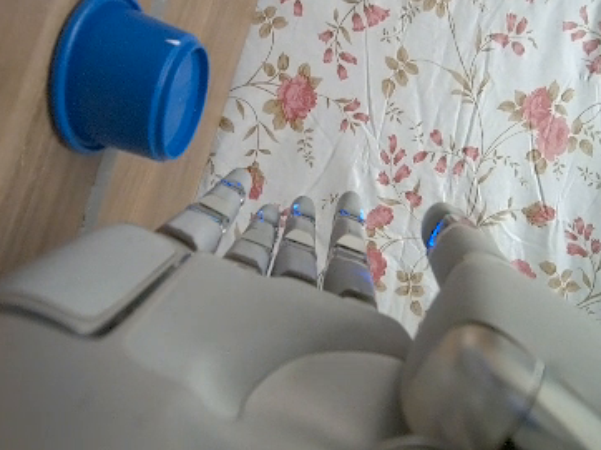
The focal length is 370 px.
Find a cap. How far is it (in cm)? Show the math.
Location: (125, 75)
Opposite edges: (51, 66), (208, 80)
Span in the image = sqrt((208 - 51)^2 + (80 - 66)^2) = 158 px
Physical span: about 7.8 cm
Depth = focal length * physical span / span in the image = 370 * 7.8 / 158 = 18.3 cm
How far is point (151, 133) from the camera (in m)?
0.18
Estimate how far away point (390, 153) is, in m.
0.53
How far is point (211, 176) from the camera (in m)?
0.51
